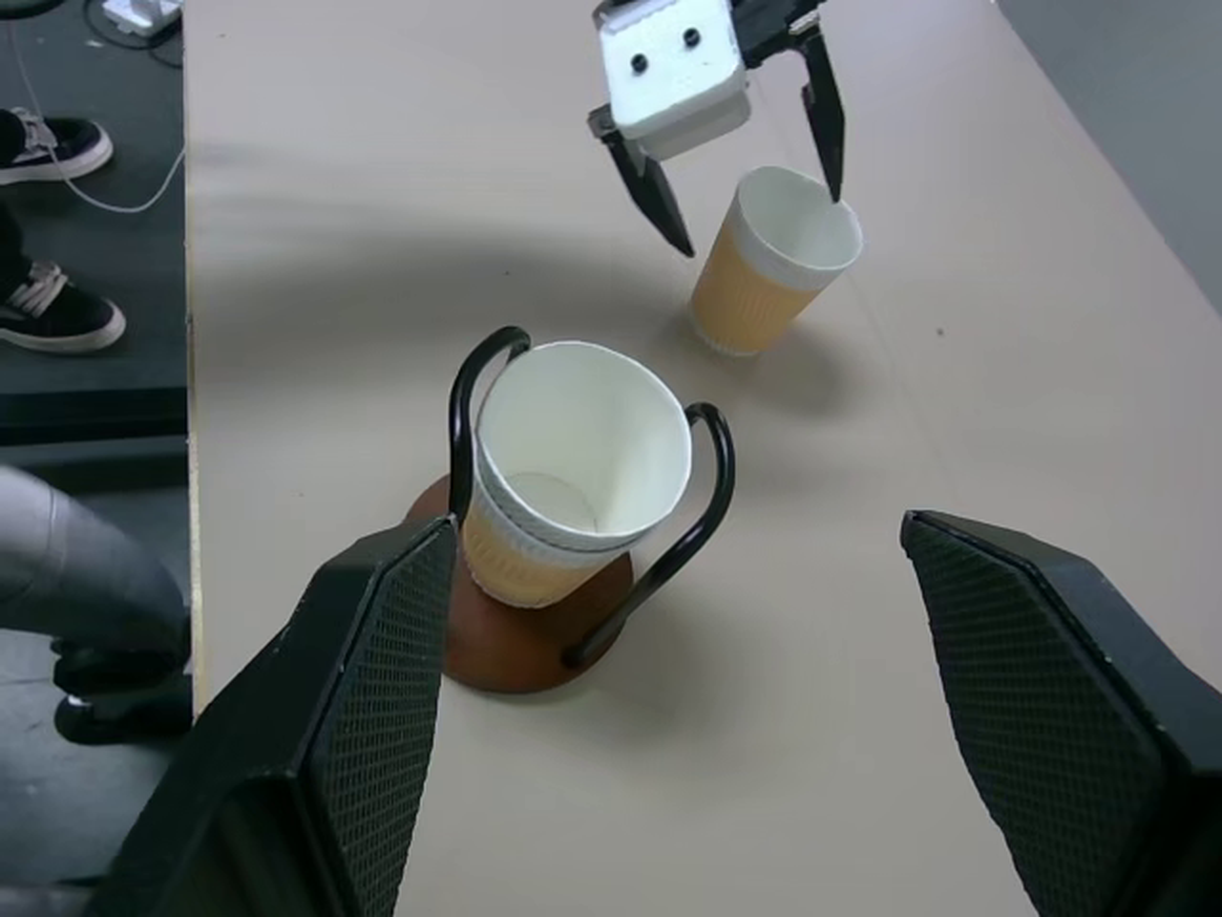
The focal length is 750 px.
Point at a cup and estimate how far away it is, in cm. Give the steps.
Pixel: (774, 220)
Opposite edges: (724, 223), (806, 303)
Span in pixels = √((806 − 724)² + (303 − 223)²) = 115 px
Real span ≈ 6.1 cm
Depth = focal length × real span ÷ span in pixels = 750 × 6.1 ÷ 115 = 39.8 cm
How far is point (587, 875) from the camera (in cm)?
28.7
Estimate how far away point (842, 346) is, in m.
0.48
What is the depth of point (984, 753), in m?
0.09
